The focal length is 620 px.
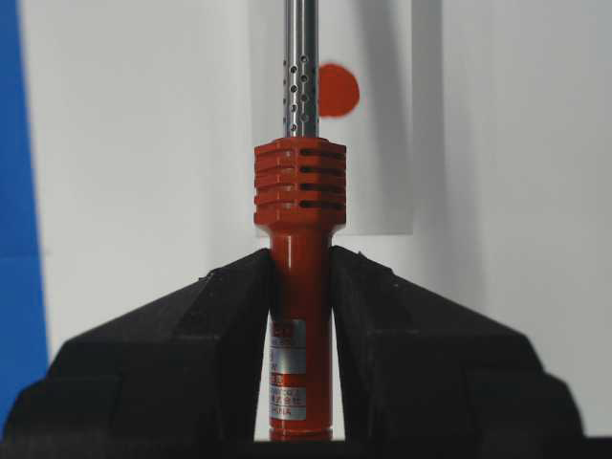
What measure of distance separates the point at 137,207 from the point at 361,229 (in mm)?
85

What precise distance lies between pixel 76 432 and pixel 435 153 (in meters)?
0.185

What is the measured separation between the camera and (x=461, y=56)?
0.227 m

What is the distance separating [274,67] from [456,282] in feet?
0.339

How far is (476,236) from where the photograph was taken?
0.231m

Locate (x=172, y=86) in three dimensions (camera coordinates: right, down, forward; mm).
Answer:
(-48, -56, 231)

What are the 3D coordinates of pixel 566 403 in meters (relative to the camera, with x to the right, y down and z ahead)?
(0.031, 0.019, 0.073)

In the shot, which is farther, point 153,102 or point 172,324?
point 153,102

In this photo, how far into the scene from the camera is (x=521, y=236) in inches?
9.08

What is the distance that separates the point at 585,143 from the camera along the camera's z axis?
22.8cm

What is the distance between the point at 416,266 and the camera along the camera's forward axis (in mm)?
233

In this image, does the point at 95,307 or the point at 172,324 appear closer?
the point at 172,324

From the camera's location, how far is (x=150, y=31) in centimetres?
23.0

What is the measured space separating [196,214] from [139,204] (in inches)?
0.87

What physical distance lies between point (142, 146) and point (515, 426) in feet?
0.629

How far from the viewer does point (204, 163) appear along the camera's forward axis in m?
0.233

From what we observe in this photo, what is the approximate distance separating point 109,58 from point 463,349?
0.194 meters

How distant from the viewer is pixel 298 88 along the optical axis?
0.523 ft

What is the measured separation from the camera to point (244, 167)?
0.232 metres

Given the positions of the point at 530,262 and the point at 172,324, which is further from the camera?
the point at 530,262

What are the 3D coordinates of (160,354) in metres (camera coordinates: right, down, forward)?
(-0.018, 0.015, 0.080)
